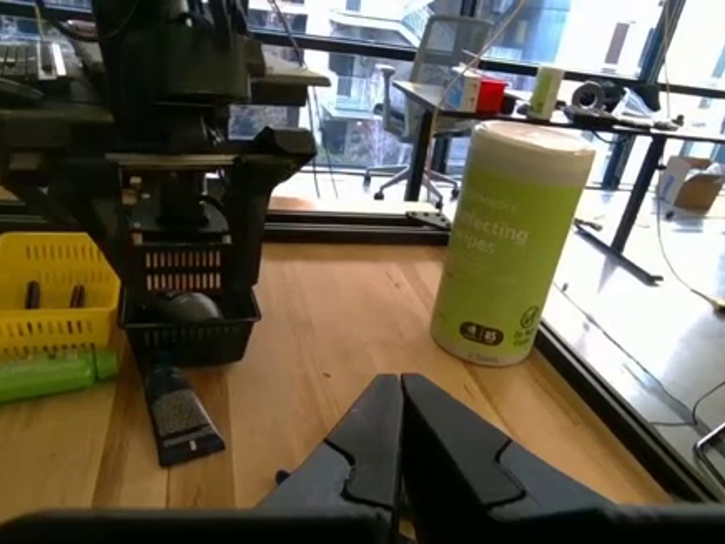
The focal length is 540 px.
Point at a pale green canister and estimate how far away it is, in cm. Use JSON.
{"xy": [527, 160], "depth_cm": 42.9}
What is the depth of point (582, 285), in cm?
277.0
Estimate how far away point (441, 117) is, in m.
2.458
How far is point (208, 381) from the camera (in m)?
0.449
